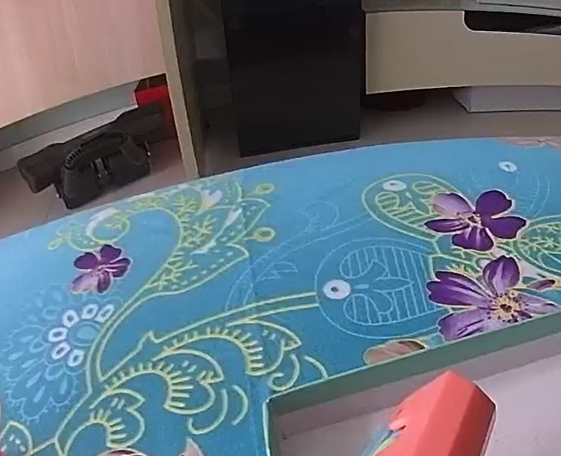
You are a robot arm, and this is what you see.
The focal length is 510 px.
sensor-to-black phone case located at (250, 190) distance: Not in this picture.
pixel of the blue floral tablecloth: (242, 285)
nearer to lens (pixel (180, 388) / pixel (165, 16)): Pixel (180, 388).
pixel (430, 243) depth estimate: 303 mm.
